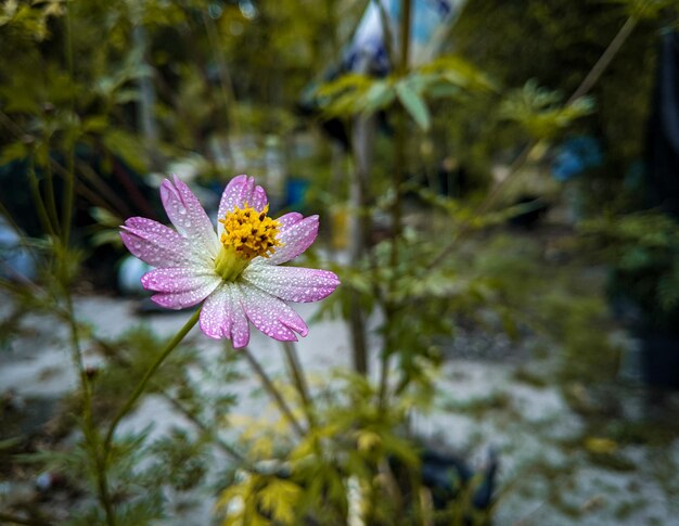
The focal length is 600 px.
The real width of the pink cosmos flower is roughly 56 millimetres.
The real width of the yellow flower center is roughly 16 millimetres.
To fit around the pink petal seen at 292,282, the fingers should spread 9 millimetres.
The longest measurement of the yellow flower center is around 23 millimetres.
Tip to tip, the pink petal seen at 292,282 measures about 25 millimetres.
